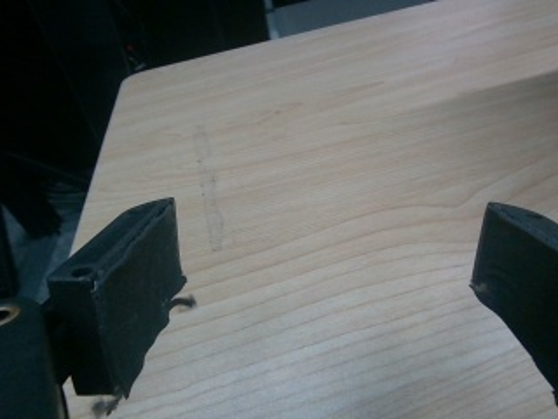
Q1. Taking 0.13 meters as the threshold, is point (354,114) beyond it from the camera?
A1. yes

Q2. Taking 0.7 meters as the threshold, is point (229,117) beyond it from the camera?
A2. no

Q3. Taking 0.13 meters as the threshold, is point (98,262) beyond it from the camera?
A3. no

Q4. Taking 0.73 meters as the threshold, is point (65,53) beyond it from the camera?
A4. yes

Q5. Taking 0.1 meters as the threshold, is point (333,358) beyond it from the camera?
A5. yes

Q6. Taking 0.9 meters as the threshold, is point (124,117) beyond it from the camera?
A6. no

